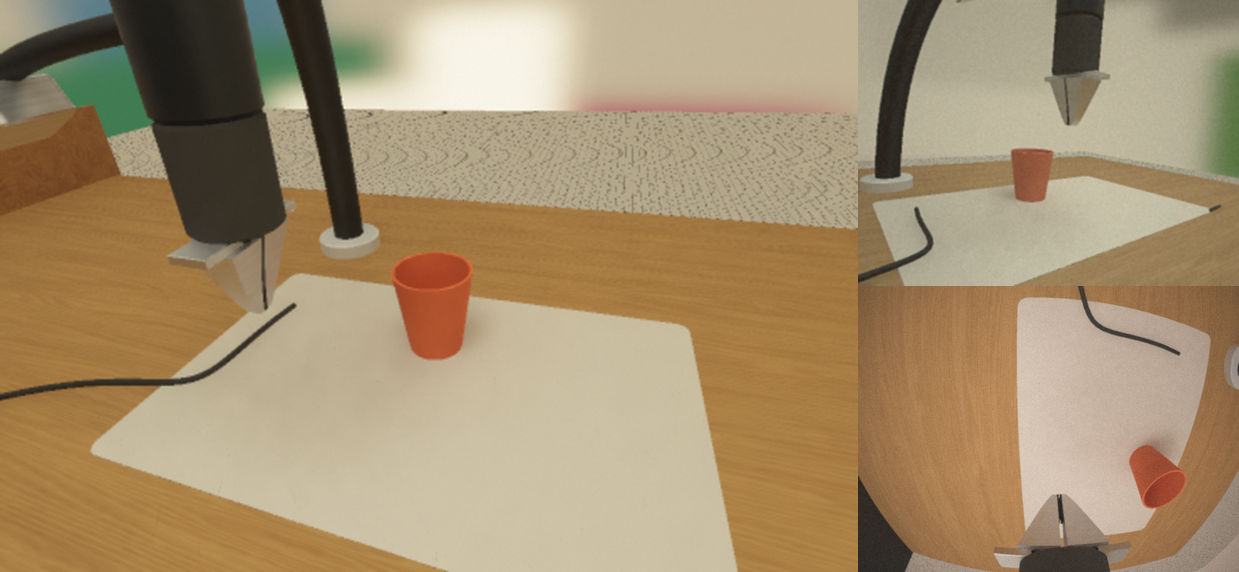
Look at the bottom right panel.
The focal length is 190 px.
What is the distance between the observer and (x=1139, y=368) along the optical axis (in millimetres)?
239

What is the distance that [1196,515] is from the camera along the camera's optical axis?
427mm

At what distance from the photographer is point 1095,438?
0.947ft

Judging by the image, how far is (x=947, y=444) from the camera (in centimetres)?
29.0

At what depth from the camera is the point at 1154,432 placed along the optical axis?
286mm

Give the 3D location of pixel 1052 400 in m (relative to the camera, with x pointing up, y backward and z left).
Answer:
(0.040, -0.260, -0.005)

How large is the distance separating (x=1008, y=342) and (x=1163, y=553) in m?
0.848

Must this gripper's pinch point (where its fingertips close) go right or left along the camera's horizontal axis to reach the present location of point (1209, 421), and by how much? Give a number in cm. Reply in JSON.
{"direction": "right", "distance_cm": 31.2}

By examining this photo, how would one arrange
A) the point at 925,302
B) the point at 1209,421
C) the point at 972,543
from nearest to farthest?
the point at 925,302, the point at 1209,421, the point at 972,543

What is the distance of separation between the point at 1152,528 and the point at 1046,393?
480mm

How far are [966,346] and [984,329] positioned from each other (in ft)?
0.112

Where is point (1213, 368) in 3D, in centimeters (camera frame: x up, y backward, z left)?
(11.0, -23.2, -29.7)

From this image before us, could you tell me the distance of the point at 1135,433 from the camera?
28.6 cm

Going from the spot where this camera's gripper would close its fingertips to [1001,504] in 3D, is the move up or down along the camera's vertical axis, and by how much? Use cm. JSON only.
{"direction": "down", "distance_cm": 9.8}

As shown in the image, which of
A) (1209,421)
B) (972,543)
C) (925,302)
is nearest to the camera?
(925,302)

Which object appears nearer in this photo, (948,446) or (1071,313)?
(1071,313)

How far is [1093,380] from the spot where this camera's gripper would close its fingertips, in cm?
16.7

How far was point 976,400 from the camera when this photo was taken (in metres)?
0.258

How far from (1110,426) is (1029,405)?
0.419 feet

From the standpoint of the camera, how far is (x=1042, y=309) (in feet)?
0.673

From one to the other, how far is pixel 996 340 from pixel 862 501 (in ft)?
2.006

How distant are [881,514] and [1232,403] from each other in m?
1.037

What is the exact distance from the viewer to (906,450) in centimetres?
29.7

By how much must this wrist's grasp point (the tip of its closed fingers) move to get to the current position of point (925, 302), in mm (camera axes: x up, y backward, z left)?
(242, -35, 189)

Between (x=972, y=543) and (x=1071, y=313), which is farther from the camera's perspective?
(x=972, y=543)

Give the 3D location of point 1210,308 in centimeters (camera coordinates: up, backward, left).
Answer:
(20.4, -18.6, -27.4)
